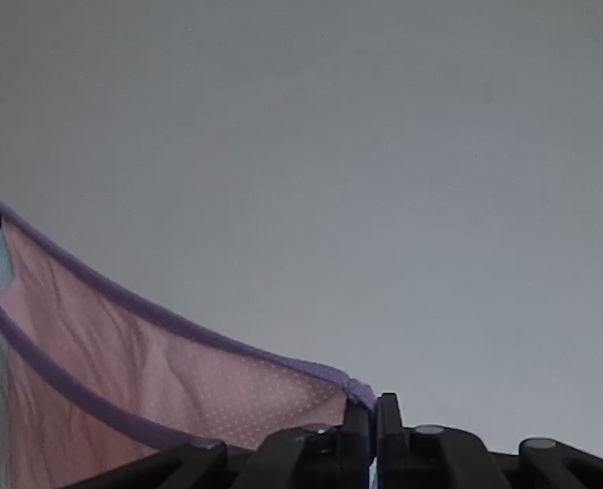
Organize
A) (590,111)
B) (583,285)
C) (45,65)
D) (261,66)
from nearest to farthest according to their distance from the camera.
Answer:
(583,285) → (590,111) → (261,66) → (45,65)

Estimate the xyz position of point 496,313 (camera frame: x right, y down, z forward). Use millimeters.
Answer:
(229, 80, 574)

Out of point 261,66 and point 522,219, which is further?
point 261,66

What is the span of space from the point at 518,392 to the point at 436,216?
23.7 centimetres

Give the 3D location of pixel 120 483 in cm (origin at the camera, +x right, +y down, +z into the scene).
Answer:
(-3.1, 3.9, 7.6)

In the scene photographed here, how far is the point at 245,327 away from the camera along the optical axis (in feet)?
2.045

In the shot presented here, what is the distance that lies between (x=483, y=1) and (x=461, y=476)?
812mm

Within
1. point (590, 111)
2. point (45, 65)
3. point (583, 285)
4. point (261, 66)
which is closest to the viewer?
point (583, 285)

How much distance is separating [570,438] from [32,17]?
120.5 cm

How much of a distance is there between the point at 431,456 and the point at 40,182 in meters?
0.816

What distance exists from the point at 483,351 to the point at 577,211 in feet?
0.732

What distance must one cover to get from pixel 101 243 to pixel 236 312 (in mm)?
234

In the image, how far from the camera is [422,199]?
63.3cm

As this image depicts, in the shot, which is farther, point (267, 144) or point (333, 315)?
point (267, 144)

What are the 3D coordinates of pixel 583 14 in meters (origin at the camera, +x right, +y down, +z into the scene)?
(0.438, -0.384, 0.681)

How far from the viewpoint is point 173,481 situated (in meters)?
0.076

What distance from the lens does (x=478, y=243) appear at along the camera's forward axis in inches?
23.75

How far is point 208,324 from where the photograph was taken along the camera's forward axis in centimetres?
63.2

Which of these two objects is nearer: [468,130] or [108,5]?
[468,130]

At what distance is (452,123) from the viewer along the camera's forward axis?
0.658 m

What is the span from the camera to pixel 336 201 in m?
0.652

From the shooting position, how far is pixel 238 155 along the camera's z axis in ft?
2.294

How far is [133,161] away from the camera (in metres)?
0.731
